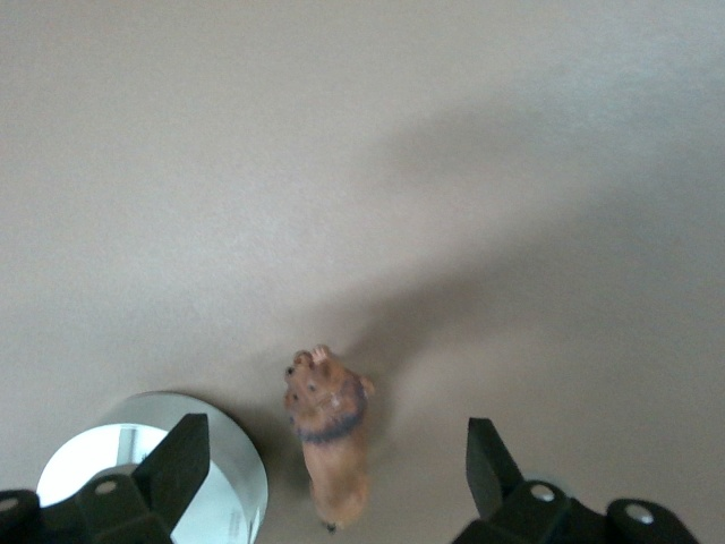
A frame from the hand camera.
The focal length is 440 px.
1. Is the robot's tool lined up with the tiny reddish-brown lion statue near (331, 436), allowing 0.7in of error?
yes
